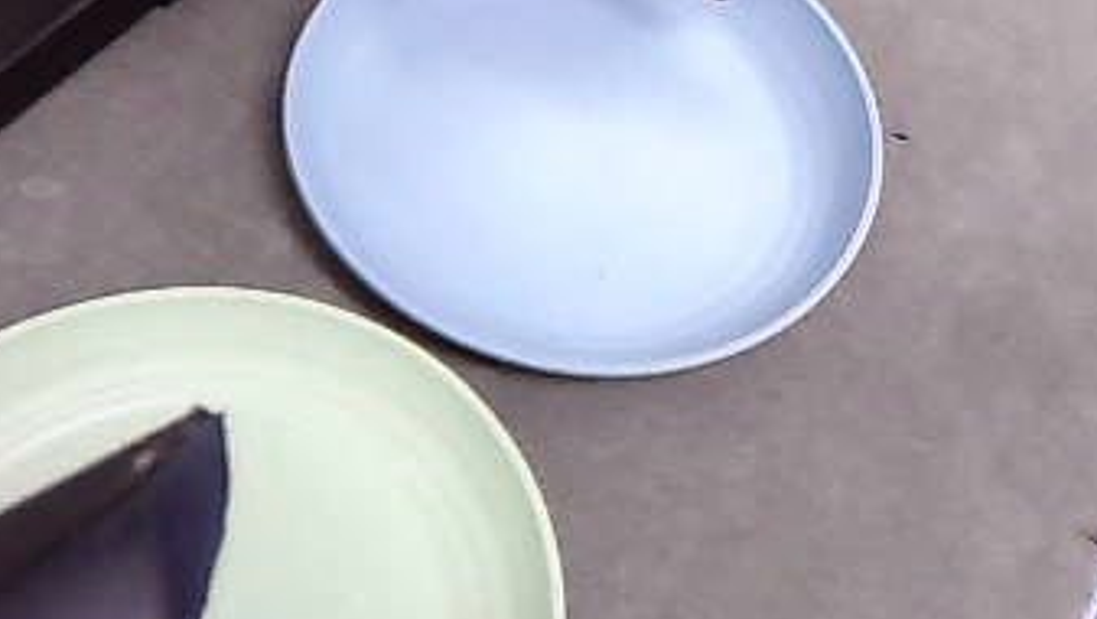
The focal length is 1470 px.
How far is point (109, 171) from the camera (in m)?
0.482
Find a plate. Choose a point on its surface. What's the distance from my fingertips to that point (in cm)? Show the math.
Where the fingertips would meet: at (727, 451), depth ≈ 13.3 cm
Plate: at (597, 167), depth ≈ 51.2 cm
Forward = object depth - fingertip depth = 51.2 - 13.3 = 37.9 cm
Right of the fingertips ≈ -4.6 cm
Down from the fingertips ≈ -2.2 cm
Distance = √(forward² + right² + down²) = √(37.9² + (-4.6)² + (-2.2)²) = 38.2 cm
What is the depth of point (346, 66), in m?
0.511
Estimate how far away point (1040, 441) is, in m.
0.480
